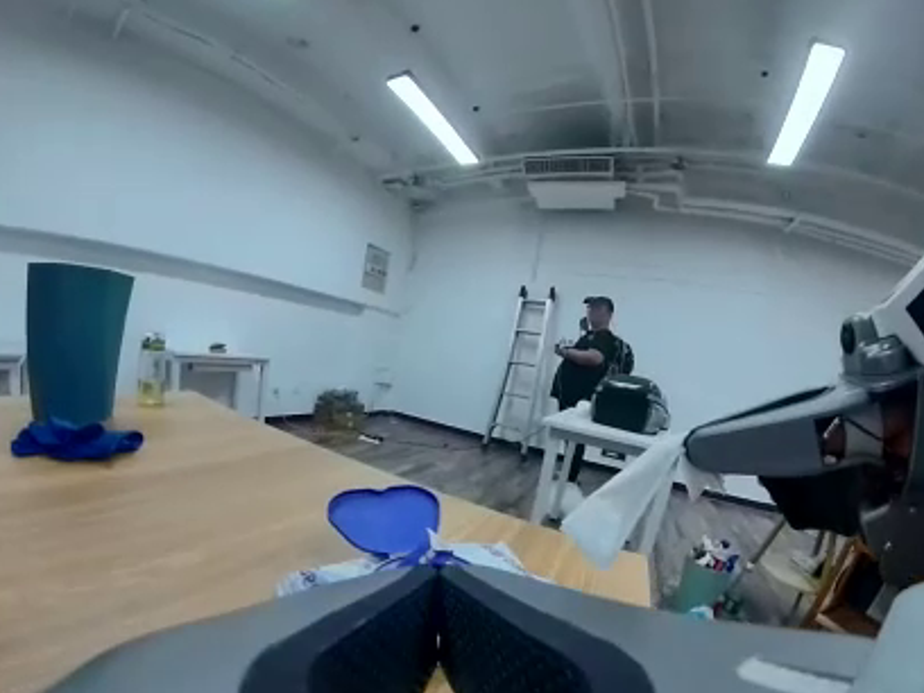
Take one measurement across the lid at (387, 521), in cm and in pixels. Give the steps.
Real size ≈ 9.7 cm
Edges: (334, 527), (438, 517)
Size in pixels = √((438 − 334)² + (527 − 517)²) = 104 px
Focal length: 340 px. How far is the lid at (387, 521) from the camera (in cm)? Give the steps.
Distance from the camera = focal length × real size ÷ size in pixels = 340 × 9.7 ÷ 104 = 31.7 cm
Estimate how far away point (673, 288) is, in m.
2.98
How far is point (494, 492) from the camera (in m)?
2.51
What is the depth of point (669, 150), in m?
2.08
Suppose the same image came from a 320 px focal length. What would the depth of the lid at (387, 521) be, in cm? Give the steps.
Distance from the camera = focal length × real size ÷ size in pixels = 320 × 9.7 ÷ 104 = 29.8 cm
